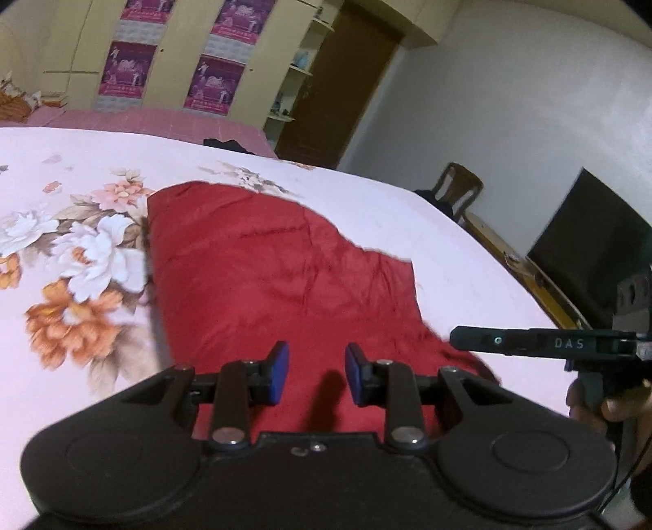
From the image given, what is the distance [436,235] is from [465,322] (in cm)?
35.8

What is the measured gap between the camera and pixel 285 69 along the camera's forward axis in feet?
6.807

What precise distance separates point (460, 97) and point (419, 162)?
765 mm

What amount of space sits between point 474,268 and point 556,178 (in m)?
1.634

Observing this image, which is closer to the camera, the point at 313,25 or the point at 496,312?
the point at 496,312

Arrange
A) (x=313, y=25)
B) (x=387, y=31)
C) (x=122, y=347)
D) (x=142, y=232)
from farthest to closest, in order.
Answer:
(x=387, y=31), (x=313, y=25), (x=142, y=232), (x=122, y=347)

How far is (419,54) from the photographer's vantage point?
2.454 meters

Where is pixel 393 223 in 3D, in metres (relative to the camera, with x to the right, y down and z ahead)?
(0.162, -0.118, 0.649)

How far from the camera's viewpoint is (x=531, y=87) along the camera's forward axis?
154.9 cm

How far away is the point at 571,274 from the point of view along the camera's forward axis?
1.279 m

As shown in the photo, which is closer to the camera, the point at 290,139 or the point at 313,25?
the point at 313,25

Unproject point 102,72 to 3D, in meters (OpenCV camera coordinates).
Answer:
(-1.608, -1.517, 1.419)

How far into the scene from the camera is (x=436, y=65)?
231.2 centimetres

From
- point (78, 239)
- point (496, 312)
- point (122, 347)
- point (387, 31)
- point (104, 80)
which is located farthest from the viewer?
point (387, 31)

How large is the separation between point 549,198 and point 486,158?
2.077 feet

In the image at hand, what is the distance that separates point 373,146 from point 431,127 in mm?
811

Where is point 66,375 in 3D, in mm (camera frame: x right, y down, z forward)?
(-170, 66, 143)

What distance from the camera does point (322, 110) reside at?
114.01 inches

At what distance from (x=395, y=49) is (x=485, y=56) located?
1.150 meters

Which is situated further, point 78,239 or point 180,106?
point 180,106

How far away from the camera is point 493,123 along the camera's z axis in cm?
191.3

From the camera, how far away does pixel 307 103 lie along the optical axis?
9.089 ft

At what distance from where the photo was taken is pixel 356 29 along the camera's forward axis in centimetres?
229.9
